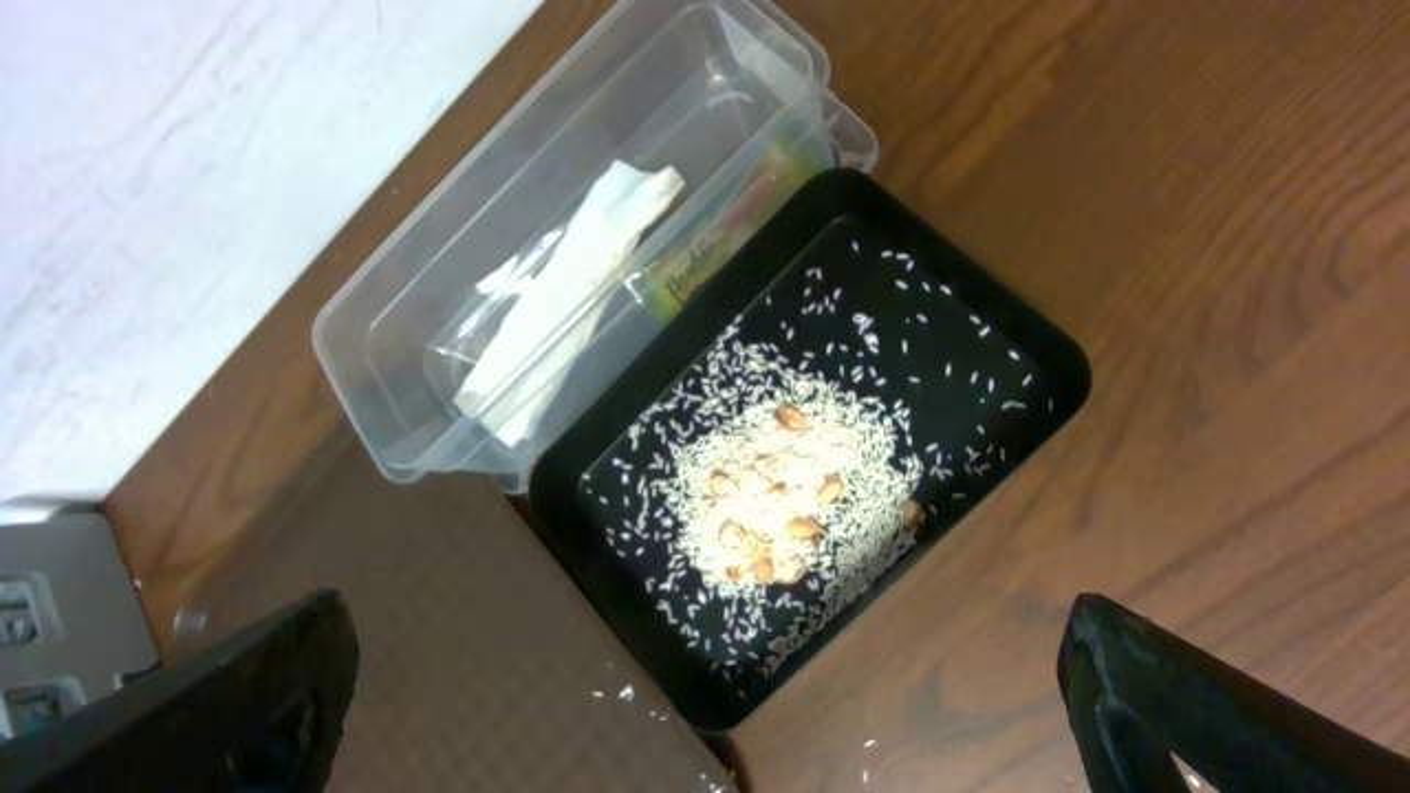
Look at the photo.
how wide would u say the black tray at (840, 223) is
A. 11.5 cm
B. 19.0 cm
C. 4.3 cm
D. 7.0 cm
B
